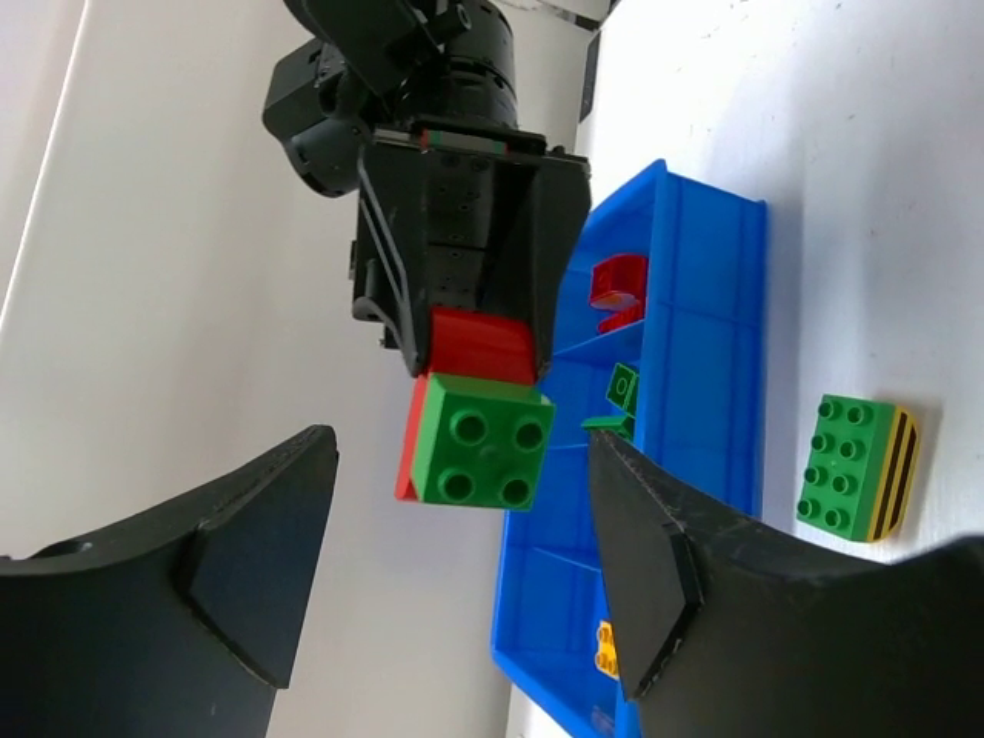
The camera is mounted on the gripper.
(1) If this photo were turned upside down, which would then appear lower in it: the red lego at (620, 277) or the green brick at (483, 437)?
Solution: The red lego
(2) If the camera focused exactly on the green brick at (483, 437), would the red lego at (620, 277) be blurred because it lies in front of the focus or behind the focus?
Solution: Behind the focus
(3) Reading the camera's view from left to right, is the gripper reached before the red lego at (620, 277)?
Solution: Yes
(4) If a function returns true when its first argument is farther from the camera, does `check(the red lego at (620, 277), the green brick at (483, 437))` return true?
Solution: Yes
